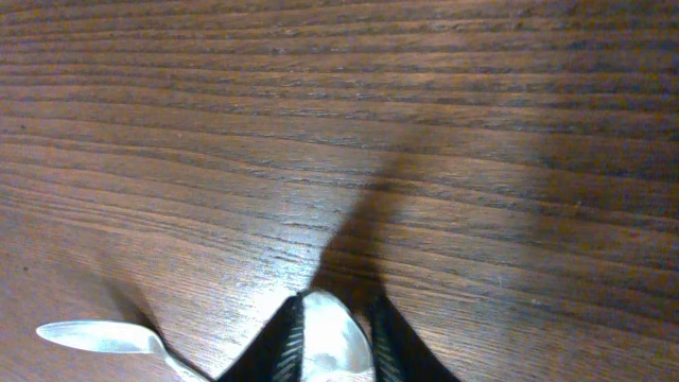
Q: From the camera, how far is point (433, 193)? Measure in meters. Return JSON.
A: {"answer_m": 0.078}
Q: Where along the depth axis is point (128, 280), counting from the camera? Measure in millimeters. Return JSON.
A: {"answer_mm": 137}
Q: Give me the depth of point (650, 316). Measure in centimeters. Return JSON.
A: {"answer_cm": 7.1}
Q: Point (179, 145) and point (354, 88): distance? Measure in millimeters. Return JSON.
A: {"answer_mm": 56}
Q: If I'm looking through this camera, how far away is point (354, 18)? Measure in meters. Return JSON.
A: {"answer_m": 0.069}
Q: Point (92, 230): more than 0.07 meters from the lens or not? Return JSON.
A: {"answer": true}
